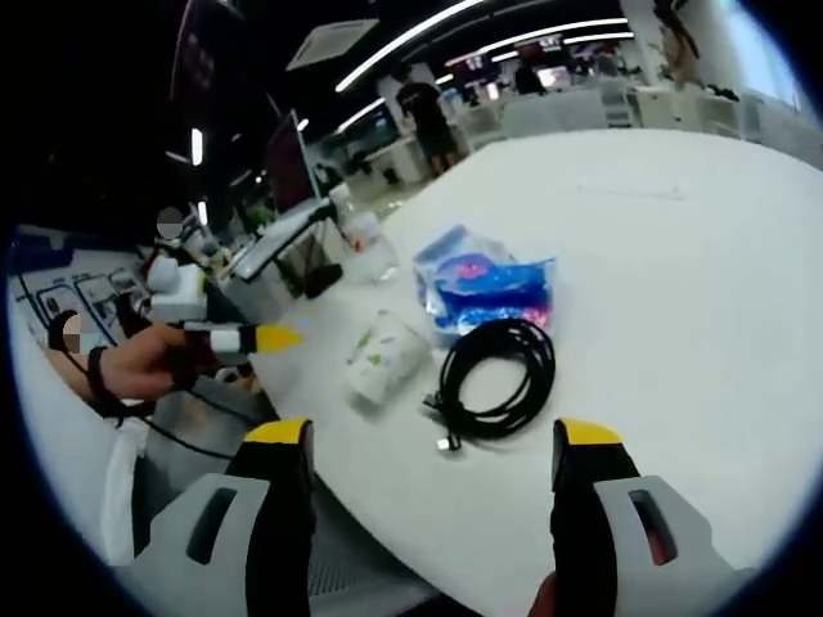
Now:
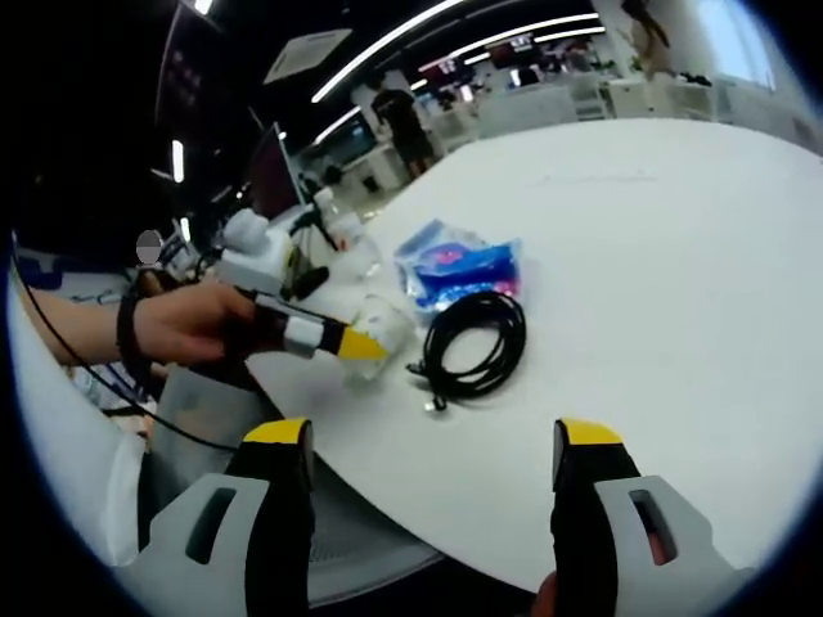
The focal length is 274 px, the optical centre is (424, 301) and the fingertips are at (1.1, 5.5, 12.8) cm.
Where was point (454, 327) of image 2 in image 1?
[475, 354]
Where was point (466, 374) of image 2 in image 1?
[485, 414]
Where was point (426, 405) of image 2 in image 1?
[439, 442]
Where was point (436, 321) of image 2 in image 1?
[456, 347]
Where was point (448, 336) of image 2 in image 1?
[467, 364]
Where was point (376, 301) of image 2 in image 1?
[389, 319]
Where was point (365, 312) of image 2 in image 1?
[377, 331]
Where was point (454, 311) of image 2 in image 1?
[476, 337]
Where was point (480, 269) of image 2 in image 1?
[508, 292]
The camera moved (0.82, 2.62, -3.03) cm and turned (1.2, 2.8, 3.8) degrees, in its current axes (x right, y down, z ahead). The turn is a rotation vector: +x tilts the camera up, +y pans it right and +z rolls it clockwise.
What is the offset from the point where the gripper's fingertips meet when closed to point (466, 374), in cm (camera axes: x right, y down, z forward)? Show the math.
Match in image 1: (485, 414)
Lens distortion: too large to triangulate
Estimated depth ≈ 22.3 cm
Right of the camera ≈ 3.5 cm
Down from the camera ≈ 6.2 cm
Offset = (right, down, depth) - fingertips = (3.5, 6.2, 22.3) - (1.1, 5.5, 12.8) = (2.4, 0.7, 9.5) cm
If I closed now, would that point be between the fingertips? no
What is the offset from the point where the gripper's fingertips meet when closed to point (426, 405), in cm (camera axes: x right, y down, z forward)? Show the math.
Match in image 1: (439, 442)
Lens distortion: too large to triangulate
Estimated depth ≈ 22.6 cm
Right of the camera ≈ 0.2 cm
Down from the camera ≈ 9.1 cm
Offset = (right, down, depth) - fingertips = (0.2, 9.1, 22.6) - (1.1, 5.5, 12.8) = (-0.9, 3.6, 9.8) cm
If I closed now, would that point be between the fingertips? no
